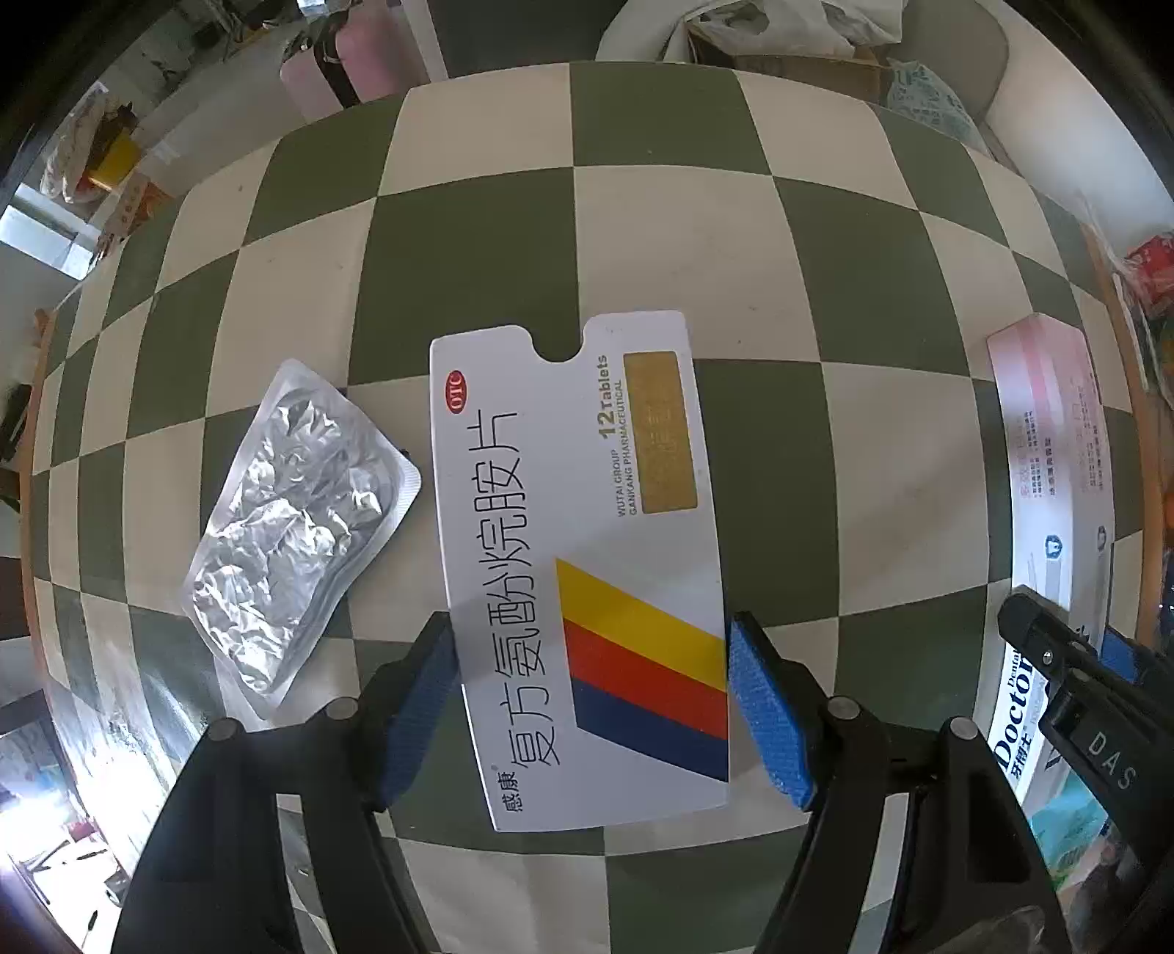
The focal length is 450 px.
<question>The white medicine box at (573, 529) width?</question>
<answer>79 mm</answer>
<question>From this vantage point, how far off is the green-and-cream chequered table at (483, 243)?</question>
<answer>The camera is 132 mm from the green-and-cream chequered table at (483, 243).</answer>
